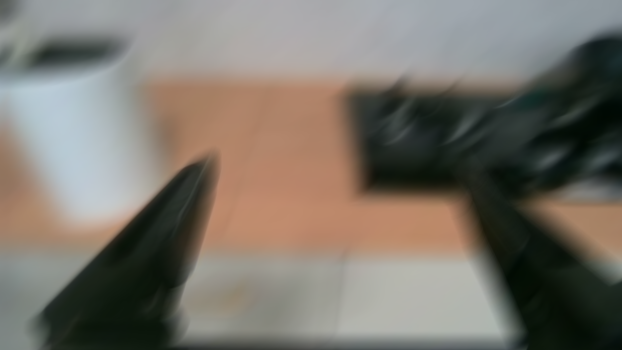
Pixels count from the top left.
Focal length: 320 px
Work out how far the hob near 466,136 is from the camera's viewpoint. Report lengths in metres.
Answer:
0.578 m
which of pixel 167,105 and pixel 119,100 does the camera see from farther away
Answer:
Pixel 167,105
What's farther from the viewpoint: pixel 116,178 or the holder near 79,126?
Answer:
Pixel 116,178
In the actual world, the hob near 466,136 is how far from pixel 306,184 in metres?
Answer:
0.326 m
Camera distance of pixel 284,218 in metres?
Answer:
0.418 m
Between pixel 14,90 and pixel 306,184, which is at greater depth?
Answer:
Pixel 306,184
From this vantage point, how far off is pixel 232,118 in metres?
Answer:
0.611 m
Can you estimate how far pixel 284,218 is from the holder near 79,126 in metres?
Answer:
0.260 m
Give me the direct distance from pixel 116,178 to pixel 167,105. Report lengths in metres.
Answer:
0.281 m
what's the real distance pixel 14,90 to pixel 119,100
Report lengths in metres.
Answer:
0.093 m
